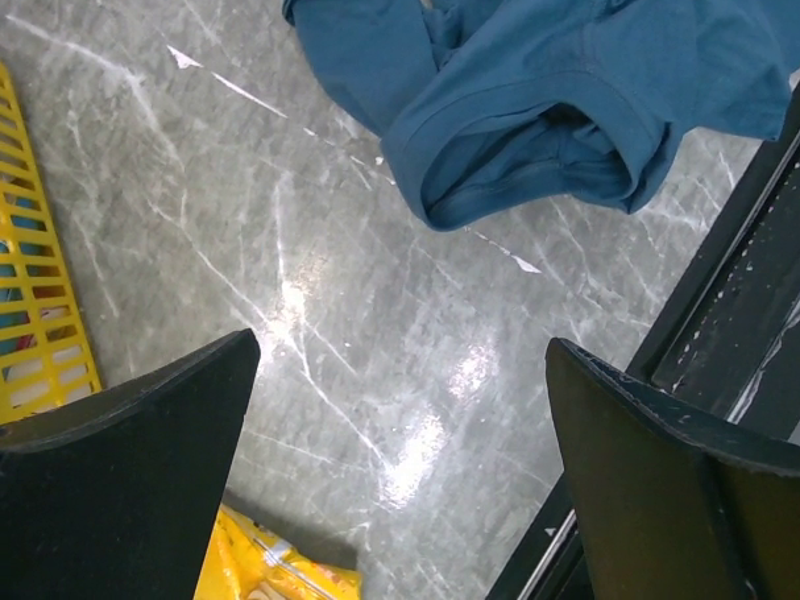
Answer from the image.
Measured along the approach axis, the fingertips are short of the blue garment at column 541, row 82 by 20.3 centimetres.
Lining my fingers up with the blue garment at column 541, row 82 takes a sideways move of 7.4 centimetres right.
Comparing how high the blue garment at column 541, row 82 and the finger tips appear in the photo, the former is higher.
